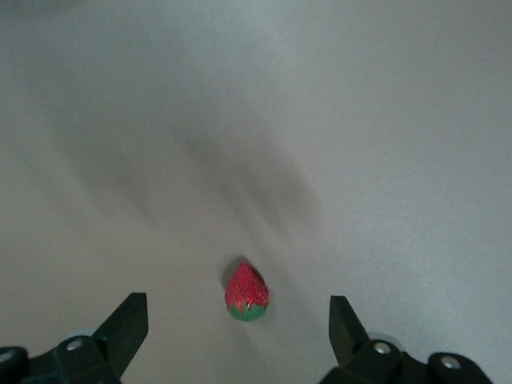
camera depth of the small red strawberry = 8.2 inches
the small red strawberry grasp width = 1.2 inches
